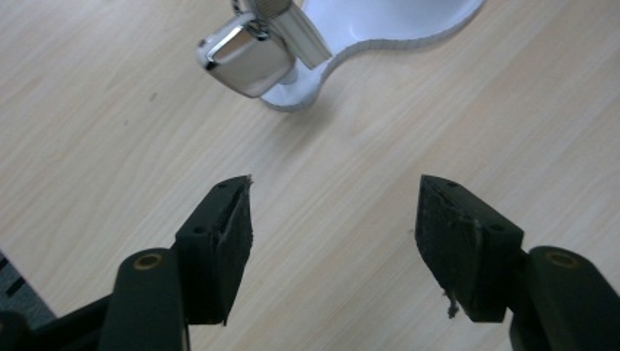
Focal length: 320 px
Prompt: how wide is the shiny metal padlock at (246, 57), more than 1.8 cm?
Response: Yes.

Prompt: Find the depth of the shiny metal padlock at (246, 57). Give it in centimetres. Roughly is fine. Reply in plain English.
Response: From where the picture was taken, the shiny metal padlock at (246, 57) is about 18 cm away.

